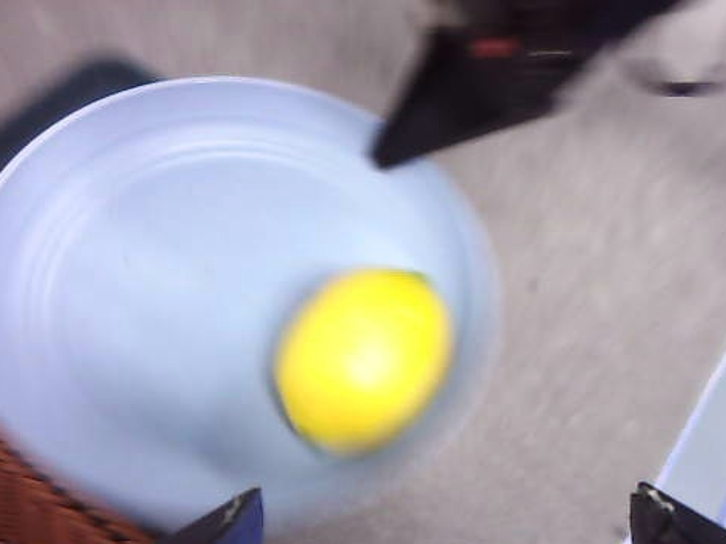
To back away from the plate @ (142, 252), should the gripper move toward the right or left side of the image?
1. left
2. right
2.
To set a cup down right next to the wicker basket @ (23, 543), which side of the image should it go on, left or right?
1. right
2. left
2.
